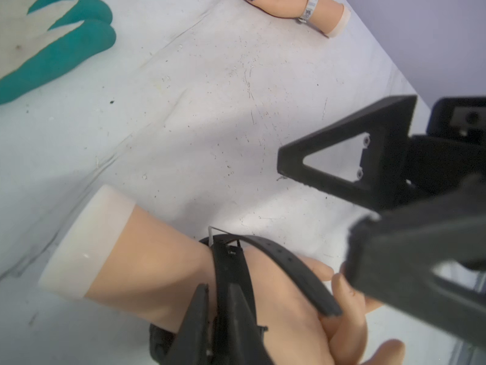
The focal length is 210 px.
Question: Tell me how far the end effector's fingertips are from the black watch at (229, 275). Measure in meters.
Answer: 0.014

